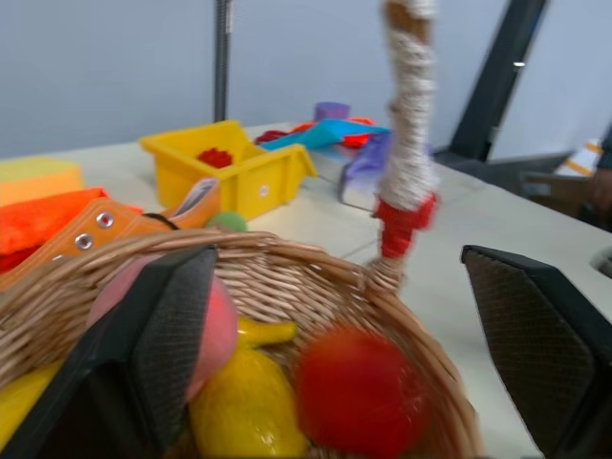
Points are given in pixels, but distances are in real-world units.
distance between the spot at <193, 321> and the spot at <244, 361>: 11.4 centimetres
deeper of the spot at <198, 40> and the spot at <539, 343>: the spot at <198, 40>
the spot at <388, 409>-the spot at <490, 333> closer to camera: the spot at <490, 333>
